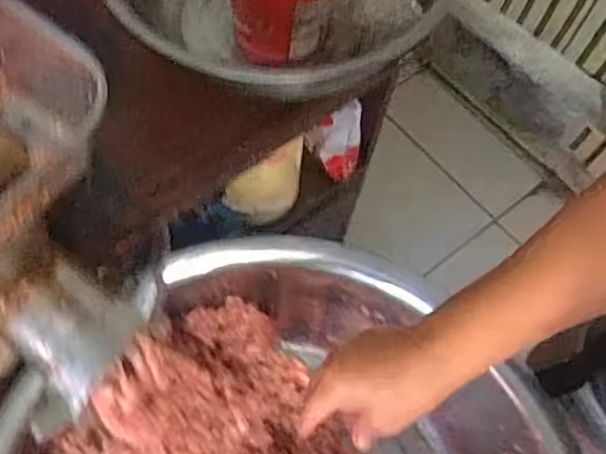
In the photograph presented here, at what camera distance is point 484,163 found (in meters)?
1.495

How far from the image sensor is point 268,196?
0.880 meters

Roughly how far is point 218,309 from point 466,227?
831 millimetres

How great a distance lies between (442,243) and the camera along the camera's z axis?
1.459 metres

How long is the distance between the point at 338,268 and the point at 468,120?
2.891 feet

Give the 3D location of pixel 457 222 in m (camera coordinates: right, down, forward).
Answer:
(0.335, -0.014, 1.472)

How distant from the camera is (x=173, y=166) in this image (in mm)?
739

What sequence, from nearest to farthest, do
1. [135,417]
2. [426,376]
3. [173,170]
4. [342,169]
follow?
[135,417], [426,376], [173,170], [342,169]

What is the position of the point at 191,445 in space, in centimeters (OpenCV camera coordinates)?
(-10.6, 20.1, 60.2)

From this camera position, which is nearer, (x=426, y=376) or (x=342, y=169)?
(x=426, y=376)

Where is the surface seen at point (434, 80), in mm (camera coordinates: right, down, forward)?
(301, -346, 1520)

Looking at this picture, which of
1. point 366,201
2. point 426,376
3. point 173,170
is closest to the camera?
point 426,376

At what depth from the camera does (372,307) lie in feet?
2.564

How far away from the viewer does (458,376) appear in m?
0.487

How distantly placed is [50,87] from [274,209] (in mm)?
534

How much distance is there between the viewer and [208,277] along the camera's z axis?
747mm

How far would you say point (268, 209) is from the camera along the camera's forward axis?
2.953 feet

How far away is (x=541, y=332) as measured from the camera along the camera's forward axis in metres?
0.469

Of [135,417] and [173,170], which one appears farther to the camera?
[173,170]

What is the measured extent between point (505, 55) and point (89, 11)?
96.7 cm

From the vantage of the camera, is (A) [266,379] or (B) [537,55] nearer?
(A) [266,379]

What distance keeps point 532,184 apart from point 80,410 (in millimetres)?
1273

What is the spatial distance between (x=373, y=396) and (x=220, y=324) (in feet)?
1.062
